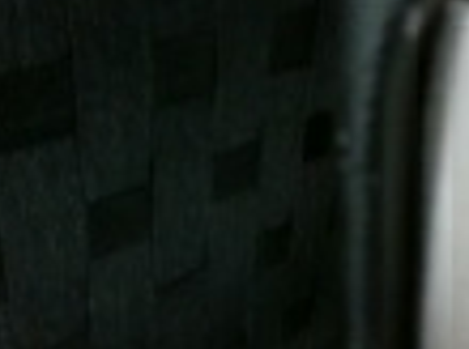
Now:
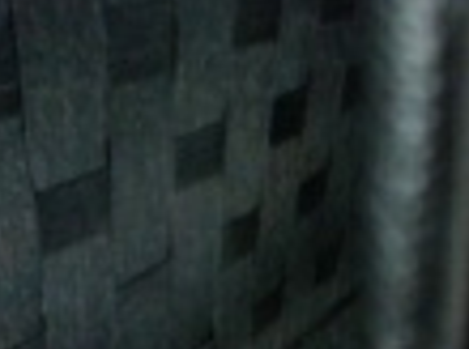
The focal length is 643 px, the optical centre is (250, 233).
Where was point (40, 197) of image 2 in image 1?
[91, 208]
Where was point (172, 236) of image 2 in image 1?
[208, 244]
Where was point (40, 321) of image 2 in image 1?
[87, 318]
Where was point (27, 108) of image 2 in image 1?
[82, 130]
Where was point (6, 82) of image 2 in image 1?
[64, 108]
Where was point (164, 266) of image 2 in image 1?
[200, 272]
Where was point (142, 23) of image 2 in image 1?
[186, 53]
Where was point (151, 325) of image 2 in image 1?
[187, 326]
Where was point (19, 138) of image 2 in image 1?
[74, 156]
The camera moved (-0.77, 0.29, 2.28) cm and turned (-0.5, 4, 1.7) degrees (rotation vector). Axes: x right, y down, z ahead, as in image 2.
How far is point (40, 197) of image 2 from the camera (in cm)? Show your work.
Match in image 1: (91, 208)
Lens distortion: small
Without the rotation = (91, 208) rotated by (0.5, -4, -1.7) degrees = (42, 207)
Shift in y = 207 − 197 = 10 px
Pixels from centre = 207 − 233 = -26 px
Depth = (focal length × move down − pixels from centre × move ahead) ÷ shift = (643 × 0.29 − (-26) × 2.28) ÷ 10 = (186.47 − (-59.28)) ÷ 10 = 245.75 ÷ 10 = 24.6 cm
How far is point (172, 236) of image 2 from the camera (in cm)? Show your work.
Match in image 1: (208, 244)
Lens distortion: small
Without the rotation = (208, 244) rotated by (0.5, -4, -1.7) degrees = (163, 240)
Shift in x = 163 − 172 = -9 px, too small to triangulate
Depth by eye ≈ 31.1 cm
